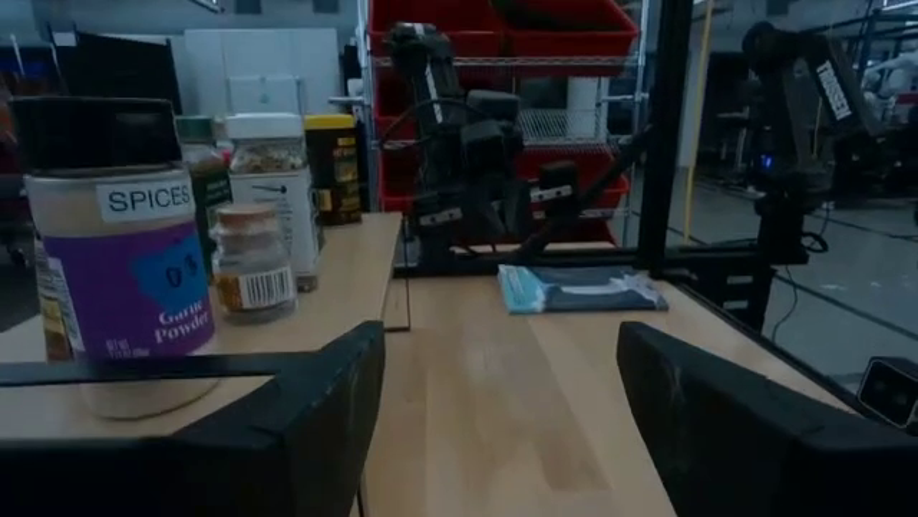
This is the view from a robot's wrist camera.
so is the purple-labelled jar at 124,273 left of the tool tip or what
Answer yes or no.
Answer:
Yes
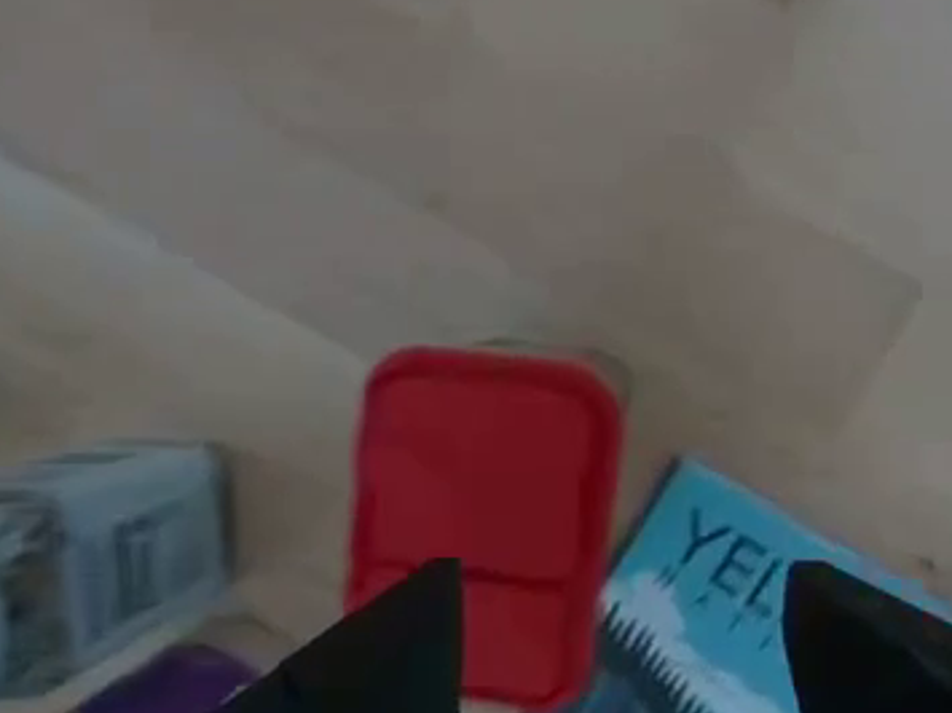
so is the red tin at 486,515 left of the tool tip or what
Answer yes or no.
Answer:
Yes
